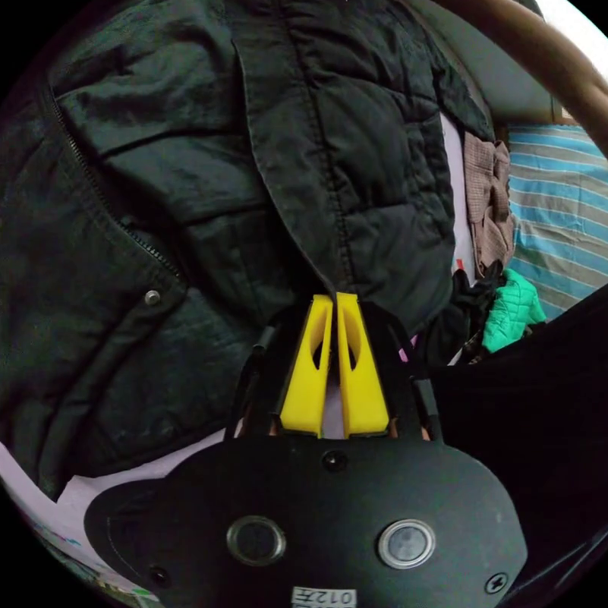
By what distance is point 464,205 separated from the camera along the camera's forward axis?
331 millimetres

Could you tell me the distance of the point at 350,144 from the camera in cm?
12.6

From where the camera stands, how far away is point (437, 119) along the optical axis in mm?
163

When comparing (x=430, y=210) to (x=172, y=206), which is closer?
(x=172, y=206)

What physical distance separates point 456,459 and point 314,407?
0.05m

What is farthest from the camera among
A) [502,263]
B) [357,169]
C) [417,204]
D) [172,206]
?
[502,263]

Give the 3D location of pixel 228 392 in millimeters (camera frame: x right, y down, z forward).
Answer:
(-54, 62, 139)

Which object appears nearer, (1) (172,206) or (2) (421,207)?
(1) (172,206)

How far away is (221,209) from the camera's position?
0.370ft

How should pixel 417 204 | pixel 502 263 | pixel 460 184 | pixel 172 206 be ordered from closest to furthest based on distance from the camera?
pixel 172 206
pixel 417 204
pixel 460 184
pixel 502 263

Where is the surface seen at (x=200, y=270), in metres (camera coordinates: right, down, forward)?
(-0.062, -0.019, 0.120)

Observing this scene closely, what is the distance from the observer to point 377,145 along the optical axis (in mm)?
135

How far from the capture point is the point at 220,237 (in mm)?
117

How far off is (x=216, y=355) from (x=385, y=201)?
0.18m

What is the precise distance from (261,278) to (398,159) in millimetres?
161

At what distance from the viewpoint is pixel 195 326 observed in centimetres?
12.7

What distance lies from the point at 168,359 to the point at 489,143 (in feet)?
2.31

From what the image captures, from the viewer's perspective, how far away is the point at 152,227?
4.00 inches

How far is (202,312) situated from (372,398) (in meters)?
0.11

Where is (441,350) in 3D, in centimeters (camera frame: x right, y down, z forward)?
(23.6, 8.2, 31.6)

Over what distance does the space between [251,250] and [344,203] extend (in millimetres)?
76

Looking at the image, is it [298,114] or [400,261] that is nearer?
[298,114]

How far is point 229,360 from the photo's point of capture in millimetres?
138
